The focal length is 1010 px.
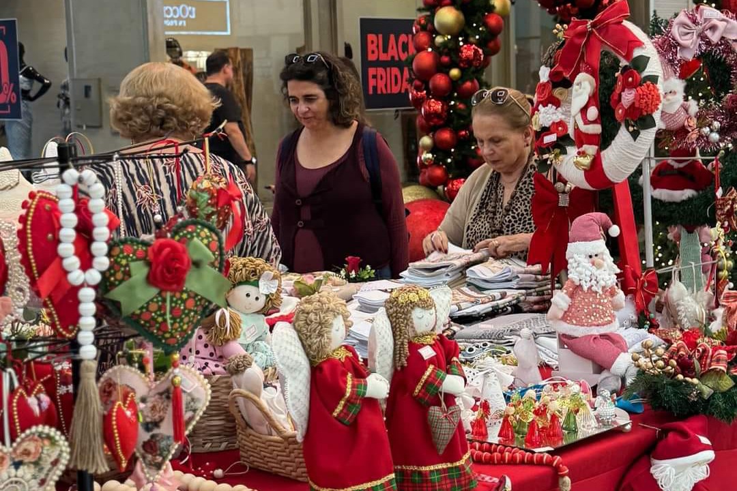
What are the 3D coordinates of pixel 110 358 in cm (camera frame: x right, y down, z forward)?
(-52, 23, 203)

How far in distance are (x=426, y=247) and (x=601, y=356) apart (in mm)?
1305

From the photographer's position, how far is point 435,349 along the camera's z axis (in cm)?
197

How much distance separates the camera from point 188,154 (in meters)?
2.87

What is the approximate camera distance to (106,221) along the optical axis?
56.2 inches

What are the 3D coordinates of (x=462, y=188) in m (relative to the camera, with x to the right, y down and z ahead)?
(0.37, -0.22, 3.98)

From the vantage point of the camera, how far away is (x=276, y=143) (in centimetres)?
707

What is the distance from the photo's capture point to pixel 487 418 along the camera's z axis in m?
2.36

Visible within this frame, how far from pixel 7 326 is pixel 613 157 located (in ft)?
5.45

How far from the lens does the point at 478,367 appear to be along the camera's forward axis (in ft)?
8.69

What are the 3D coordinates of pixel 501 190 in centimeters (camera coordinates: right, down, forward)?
(50, -20, 377)

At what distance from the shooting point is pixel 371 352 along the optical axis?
1945mm

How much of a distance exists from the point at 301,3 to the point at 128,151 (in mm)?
5672

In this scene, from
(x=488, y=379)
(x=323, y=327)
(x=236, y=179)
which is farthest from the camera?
(x=236, y=179)

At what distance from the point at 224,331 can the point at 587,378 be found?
1005mm

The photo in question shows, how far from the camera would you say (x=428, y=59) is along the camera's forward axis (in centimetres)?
585

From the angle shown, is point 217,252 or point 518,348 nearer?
point 217,252

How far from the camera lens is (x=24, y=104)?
591cm

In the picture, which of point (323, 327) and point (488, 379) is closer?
point (323, 327)

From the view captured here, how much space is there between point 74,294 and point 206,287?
0.20m

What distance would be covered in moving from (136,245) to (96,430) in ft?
0.91

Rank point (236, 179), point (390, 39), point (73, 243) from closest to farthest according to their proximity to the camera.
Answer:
point (73, 243), point (236, 179), point (390, 39)

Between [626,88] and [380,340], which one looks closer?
[380,340]
